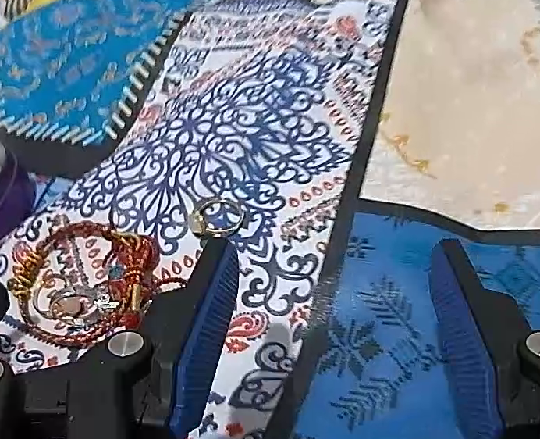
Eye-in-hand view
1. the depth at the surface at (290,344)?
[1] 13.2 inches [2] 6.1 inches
2
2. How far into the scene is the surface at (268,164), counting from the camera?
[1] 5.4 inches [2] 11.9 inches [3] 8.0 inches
3
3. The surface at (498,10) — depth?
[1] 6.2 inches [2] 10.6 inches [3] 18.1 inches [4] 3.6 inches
2
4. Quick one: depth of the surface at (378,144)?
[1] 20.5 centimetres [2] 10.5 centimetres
1
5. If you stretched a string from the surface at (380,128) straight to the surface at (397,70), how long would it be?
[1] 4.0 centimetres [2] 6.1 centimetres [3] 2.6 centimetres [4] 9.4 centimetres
1
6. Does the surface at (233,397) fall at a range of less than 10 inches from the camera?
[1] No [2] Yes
2
